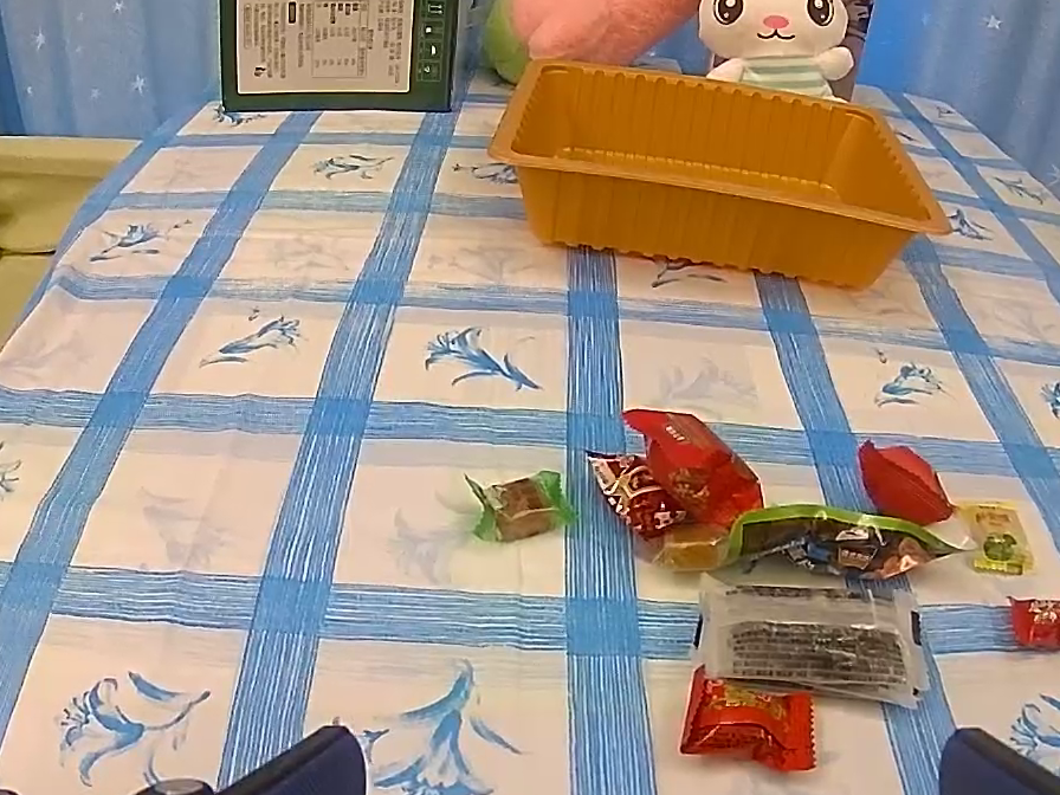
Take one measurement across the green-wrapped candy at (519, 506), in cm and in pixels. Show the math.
Physical size ≈ 3.6 cm
Endpoints: (479, 512), (567, 501)
Size in pixels = √((567 − 479)² + (512 − 501)²) = 89 px
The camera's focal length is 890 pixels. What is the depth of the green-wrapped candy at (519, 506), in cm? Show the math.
Depth = focal length × physical size / size in pixels = 890 × 3.6 / 89 = 36.0 cm
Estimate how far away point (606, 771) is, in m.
0.29
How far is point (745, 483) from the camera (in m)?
0.36
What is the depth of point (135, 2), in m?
0.95
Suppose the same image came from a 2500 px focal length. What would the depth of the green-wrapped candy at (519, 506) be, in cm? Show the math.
Depth = focal length × physical size / size in pixels = 2500 × 3.6 / 89 = 101.1 cm
